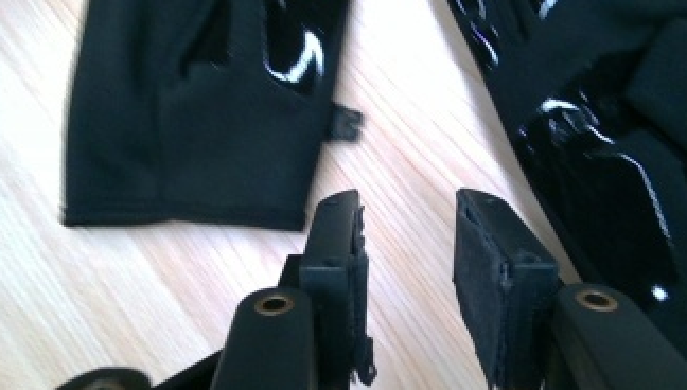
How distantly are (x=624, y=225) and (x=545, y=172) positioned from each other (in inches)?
1.09

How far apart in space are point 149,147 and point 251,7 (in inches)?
2.37

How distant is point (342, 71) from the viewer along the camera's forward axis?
16.6cm

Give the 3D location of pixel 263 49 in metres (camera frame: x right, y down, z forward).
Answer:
(-0.027, -0.050, 0.161)

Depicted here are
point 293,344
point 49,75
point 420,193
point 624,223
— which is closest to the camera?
point 293,344

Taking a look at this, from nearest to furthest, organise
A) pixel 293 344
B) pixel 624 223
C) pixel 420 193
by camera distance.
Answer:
pixel 293 344
pixel 624 223
pixel 420 193

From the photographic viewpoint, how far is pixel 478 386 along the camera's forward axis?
0.149 m

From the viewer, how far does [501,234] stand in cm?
8.0

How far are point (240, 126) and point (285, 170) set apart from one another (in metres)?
0.021

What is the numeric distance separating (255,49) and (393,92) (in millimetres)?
50

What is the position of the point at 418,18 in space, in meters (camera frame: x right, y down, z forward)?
(0.027, -0.064, 0.164)

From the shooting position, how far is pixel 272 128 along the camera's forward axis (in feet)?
0.522

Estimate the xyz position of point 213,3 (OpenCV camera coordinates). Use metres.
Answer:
(-0.046, -0.068, 0.165)

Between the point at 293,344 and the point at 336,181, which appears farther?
the point at 336,181

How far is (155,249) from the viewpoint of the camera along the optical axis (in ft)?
0.559

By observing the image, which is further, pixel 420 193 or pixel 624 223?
pixel 420 193

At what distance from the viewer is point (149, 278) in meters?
0.169

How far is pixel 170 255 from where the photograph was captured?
0.555 feet

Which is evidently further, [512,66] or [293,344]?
[512,66]

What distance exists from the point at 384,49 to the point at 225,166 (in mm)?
69

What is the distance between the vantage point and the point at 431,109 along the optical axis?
6.30 inches

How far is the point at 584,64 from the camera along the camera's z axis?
0.141 m

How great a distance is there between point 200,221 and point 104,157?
4.0cm
